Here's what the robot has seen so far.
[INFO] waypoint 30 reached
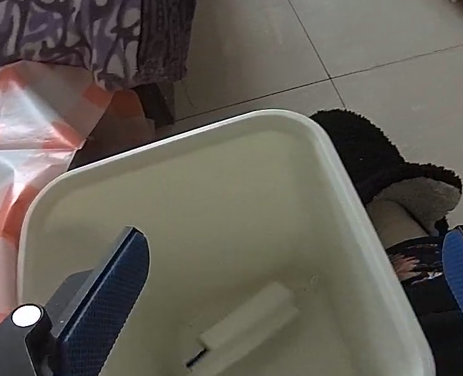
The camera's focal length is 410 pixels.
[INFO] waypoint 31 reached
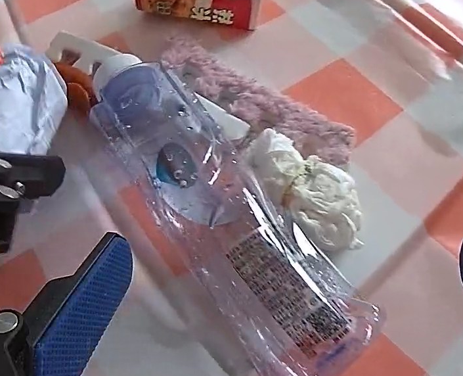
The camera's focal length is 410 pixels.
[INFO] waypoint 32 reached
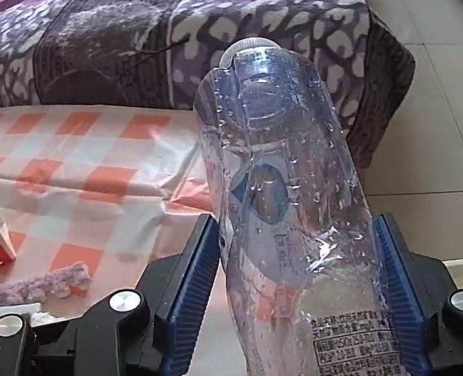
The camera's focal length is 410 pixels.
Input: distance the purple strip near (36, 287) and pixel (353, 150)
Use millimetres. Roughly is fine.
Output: 452
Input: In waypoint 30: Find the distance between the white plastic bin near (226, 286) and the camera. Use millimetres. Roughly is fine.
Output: 413
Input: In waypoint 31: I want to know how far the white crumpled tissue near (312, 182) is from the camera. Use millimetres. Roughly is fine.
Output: 174
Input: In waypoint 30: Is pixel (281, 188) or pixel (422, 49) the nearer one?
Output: pixel (281, 188)
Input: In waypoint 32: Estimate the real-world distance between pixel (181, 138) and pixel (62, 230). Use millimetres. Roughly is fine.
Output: 183
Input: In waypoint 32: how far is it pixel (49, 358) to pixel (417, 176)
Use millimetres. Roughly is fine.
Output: 754
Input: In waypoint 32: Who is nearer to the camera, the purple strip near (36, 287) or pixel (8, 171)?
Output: purple strip near (36, 287)
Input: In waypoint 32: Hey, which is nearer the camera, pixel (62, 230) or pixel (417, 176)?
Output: pixel (62, 230)
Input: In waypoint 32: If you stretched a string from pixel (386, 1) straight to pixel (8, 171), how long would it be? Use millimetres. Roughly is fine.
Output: 1351
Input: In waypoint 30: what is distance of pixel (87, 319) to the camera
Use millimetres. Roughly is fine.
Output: 83
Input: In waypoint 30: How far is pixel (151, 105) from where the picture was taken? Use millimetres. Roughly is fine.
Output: 637
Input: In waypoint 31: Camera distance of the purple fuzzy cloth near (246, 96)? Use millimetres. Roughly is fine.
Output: 222
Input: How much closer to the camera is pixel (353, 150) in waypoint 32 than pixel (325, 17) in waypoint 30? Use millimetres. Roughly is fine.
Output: 196
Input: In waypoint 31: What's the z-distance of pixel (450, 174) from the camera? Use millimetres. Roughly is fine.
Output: 206
